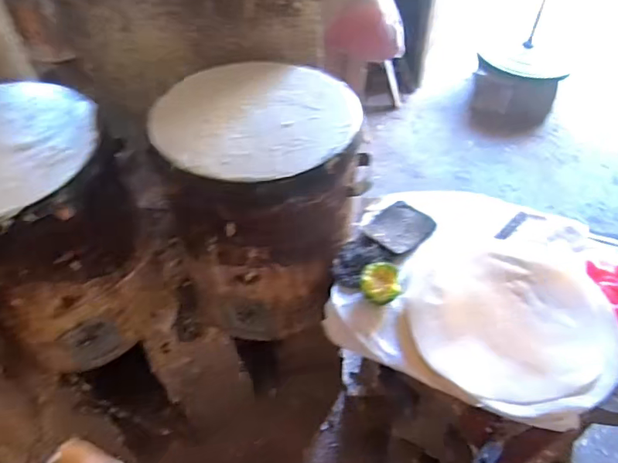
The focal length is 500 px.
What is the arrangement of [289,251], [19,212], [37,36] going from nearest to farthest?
[19,212], [289,251], [37,36]

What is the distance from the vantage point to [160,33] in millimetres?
1232

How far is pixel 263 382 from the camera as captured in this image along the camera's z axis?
4.639 ft

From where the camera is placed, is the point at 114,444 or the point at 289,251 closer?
the point at 289,251

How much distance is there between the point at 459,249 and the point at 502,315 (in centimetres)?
18.9

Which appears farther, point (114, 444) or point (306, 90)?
point (114, 444)

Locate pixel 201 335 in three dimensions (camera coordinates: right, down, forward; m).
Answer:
(-0.249, 0.243, 1.180)

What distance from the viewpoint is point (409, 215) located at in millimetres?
1138

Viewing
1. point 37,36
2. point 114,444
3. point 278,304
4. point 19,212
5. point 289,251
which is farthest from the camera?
point 37,36

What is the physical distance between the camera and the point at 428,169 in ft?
7.354

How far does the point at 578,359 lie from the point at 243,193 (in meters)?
0.671

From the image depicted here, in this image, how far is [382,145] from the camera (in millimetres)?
2350

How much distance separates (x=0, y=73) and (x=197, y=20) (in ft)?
1.739

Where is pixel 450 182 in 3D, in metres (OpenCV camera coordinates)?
(0.629, -0.219, 2.207)

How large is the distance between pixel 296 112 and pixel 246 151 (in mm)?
135

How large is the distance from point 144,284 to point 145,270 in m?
0.030

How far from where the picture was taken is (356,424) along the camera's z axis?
4.762ft

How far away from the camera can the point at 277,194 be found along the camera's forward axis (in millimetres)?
837

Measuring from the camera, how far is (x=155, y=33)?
1238mm

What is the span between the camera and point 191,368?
119.7 cm

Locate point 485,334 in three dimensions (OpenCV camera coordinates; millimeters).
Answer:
(338, 197, 944)

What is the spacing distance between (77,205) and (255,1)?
56.3cm

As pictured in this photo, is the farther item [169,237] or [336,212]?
[169,237]
